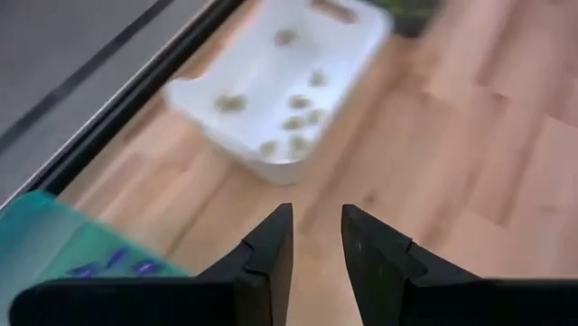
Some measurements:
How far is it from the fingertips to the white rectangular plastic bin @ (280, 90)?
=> The straight-line distance between the gripper tips and the white rectangular plastic bin @ (280, 90) is 26.0 centimeters.
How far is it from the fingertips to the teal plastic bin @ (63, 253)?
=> The straight-line distance between the gripper tips and the teal plastic bin @ (63, 253) is 29.5 centimeters.
